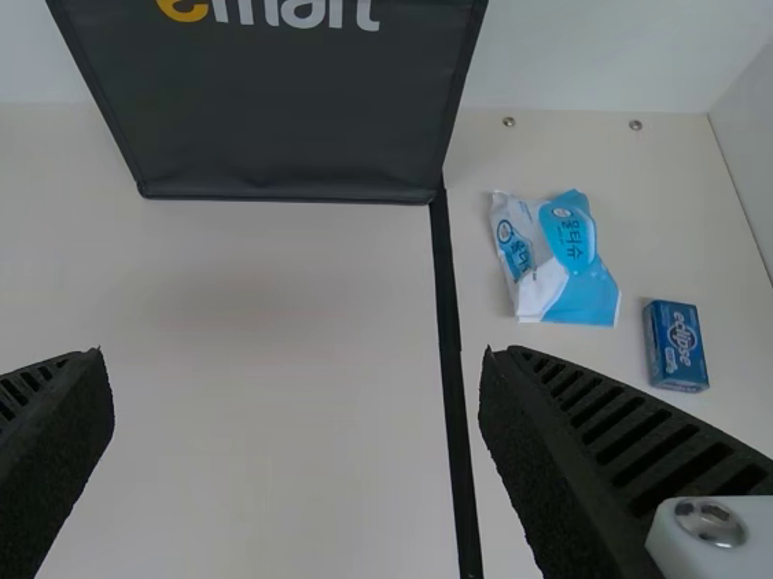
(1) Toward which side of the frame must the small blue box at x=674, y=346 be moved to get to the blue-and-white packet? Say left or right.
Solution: Left
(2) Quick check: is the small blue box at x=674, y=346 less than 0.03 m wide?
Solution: Nope
